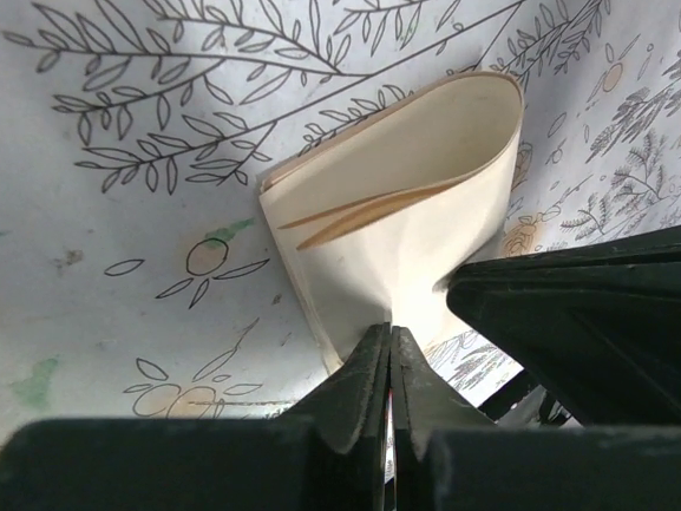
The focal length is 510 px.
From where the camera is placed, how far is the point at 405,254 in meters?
0.124

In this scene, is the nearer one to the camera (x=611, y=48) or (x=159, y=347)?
(x=159, y=347)

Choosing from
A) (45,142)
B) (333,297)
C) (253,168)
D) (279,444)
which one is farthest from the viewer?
(333,297)

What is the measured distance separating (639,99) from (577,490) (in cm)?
18.0

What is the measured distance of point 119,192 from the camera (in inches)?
3.21

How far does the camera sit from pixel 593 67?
14.0 centimetres

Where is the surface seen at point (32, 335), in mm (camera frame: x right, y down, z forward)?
(-49, 13, 87)

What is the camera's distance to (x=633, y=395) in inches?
4.89

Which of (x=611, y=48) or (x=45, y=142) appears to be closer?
(x=45, y=142)

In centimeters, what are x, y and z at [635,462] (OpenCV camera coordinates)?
(1.9, 1.3, 3.0)

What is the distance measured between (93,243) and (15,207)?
12mm

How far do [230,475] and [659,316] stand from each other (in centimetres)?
11.5

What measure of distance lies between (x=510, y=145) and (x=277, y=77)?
5.4 cm

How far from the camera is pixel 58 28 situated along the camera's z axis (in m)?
0.066

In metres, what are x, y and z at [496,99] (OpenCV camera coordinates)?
(0.035, -0.035, 0.111)

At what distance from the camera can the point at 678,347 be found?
4.47 inches

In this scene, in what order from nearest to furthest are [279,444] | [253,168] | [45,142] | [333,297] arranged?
[279,444] < [45,142] < [253,168] < [333,297]

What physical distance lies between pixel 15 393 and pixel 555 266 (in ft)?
0.398

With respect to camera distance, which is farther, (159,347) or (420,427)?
(159,347)

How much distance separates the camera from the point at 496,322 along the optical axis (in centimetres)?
14.1

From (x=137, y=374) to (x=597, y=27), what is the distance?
14.0cm

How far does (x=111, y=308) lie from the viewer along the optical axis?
0.093m

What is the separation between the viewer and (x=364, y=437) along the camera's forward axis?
0.069m
